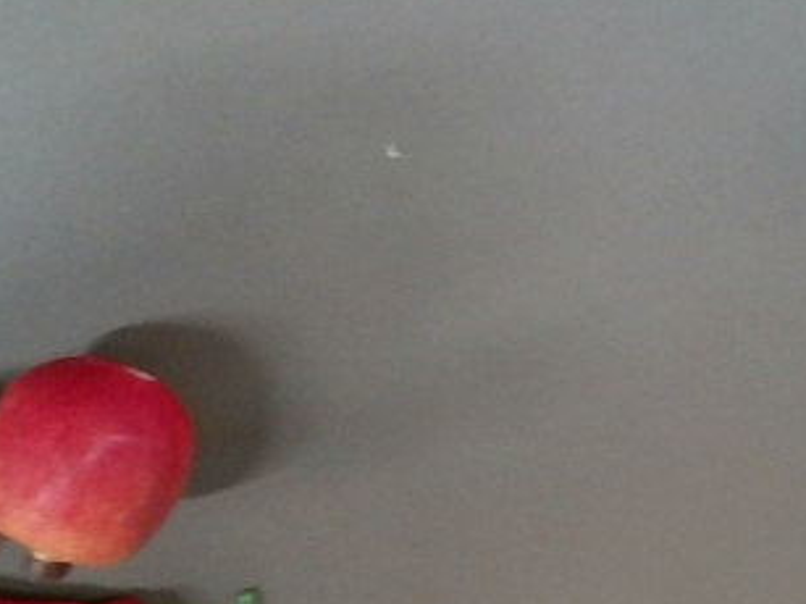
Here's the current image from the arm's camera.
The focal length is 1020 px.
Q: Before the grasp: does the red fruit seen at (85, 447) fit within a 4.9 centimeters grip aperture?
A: No.
